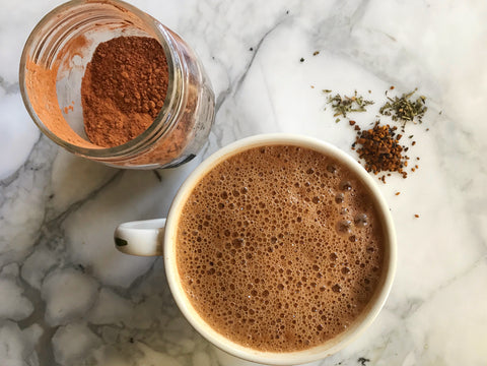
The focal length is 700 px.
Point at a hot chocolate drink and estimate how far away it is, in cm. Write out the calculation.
Pixel: (279, 247)
Edges: (178, 235), (383, 261)
Size in the image = √((383 − 178)² + (261 − 235)²) = 207 px
Actual size ≈ 8.5 cm
Depth = focal length × actual size / size in the image = 700 × 8.5 / 207 = 28.7 cm
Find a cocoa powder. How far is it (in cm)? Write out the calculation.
Pixel: (123, 88)
Edges: (100, 145), (144, 37)
Size in the image = √((144 − 100)² + (145 − 37)²) = 117 px
Actual size ≈ 4.9 cm
Depth = focal length × actual size / size in the image = 700 × 4.9 / 117 = 29.3 cm
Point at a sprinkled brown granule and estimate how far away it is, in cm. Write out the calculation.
Pixel: (381, 149)
Edges: (356, 126), (407, 175)
Size in the image = √((407 − 356)² + (175 − 126)²) = 71 px
Actual size ≈ 3.3 cm
Depth = focal length × actual size / size in the image = 700 × 3.3 / 71 = 32.5 cm
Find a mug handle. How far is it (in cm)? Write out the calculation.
Pixel: (140, 237)
Edges: (115, 240), (163, 235)
Size in the image = √((163 − 115)² + (240 − 235)²) = 48 px
Actual size ≈ 1.9 cm
Depth = focal length × actual size / size in the image = 700 × 1.9 / 48 = 27.7 cm
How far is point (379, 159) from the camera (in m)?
0.328
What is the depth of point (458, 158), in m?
0.335
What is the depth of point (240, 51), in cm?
33.2
